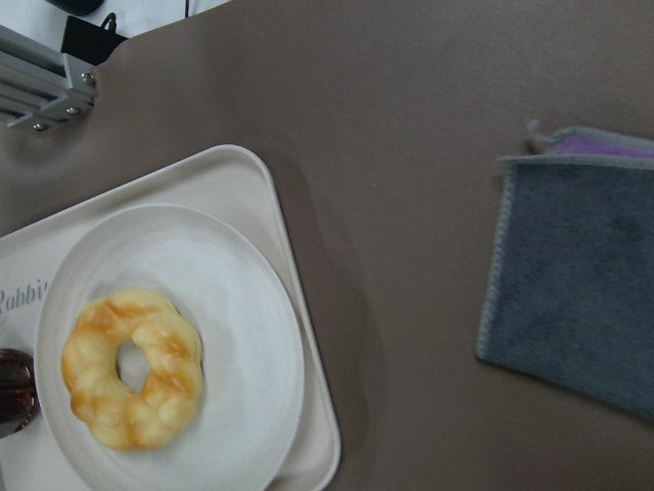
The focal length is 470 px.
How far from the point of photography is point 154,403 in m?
0.30

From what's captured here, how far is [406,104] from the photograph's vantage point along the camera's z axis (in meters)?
0.28

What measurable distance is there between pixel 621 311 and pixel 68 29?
47.7cm

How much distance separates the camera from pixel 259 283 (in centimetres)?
30.4

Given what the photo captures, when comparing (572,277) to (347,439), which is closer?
(572,277)

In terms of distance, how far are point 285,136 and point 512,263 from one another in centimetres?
15.7

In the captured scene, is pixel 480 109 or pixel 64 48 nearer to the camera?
pixel 480 109

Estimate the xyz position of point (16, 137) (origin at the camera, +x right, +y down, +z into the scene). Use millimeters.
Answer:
(-253, -86, 383)

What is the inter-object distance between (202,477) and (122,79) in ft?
0.93

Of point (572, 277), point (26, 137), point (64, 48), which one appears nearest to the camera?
point (572, 277)

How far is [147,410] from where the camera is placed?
298 mm

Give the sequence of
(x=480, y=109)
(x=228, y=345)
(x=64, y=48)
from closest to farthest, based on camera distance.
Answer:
(x=480, y=109)
(x=228, y=345)
(x=64, y=48)

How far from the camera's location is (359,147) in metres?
0.29

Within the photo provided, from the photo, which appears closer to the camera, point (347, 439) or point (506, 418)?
point (506, 418)

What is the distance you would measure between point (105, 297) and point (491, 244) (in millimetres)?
251

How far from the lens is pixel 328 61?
0.29 metres

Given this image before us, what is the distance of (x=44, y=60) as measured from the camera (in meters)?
0.32

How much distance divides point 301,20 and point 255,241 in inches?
5.67

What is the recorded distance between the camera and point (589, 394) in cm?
23.4

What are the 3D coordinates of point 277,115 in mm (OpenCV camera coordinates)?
(-33, -83, 305)

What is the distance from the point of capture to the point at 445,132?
26.9 cm

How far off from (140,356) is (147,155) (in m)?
0.14

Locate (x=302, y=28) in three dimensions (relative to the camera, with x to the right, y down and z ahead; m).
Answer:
(-0.016, -0.137, 0.301)
